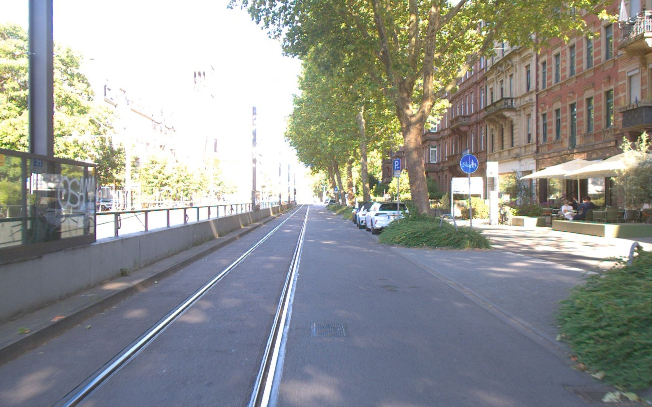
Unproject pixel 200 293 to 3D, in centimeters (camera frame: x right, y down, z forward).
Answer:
(-202, 138, 960)

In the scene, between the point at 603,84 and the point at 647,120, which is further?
the point at 603,84

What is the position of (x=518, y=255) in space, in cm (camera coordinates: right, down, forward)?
(486, 126, 1506)

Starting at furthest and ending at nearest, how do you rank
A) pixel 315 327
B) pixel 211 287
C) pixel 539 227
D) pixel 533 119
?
pixel 533 119 > pixel 539 227 > pixel 211 287 > pixel 315 327

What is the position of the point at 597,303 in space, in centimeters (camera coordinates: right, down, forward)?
(289, 102, 634)

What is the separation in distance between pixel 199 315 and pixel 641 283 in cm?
536

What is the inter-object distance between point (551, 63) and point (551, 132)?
4498mm

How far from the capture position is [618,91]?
104 ft

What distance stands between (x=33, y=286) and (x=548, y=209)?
28.2 metres

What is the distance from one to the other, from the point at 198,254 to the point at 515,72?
3829 cm

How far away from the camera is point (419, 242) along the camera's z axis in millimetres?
19170

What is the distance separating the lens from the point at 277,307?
8316mm

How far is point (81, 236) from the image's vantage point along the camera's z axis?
8.73 meters

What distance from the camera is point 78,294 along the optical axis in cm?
841

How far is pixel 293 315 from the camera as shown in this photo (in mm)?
7783

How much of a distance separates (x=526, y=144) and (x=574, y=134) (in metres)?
7.63

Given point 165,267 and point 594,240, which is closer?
point 165,267

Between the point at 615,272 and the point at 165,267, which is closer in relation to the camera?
the point at 615,272

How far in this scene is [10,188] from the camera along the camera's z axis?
157ft

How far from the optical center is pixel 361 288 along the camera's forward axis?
10163 mm

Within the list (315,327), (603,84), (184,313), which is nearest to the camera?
(315,327)

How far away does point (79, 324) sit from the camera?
23.6 feet

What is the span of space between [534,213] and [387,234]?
1432 cm
